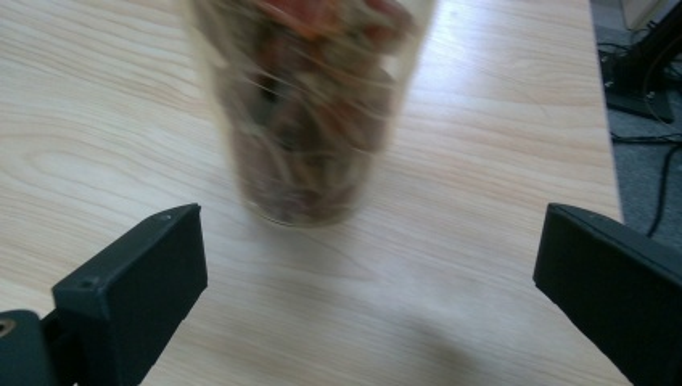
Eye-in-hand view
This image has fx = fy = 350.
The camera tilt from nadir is 31°.
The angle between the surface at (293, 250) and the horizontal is 0°.
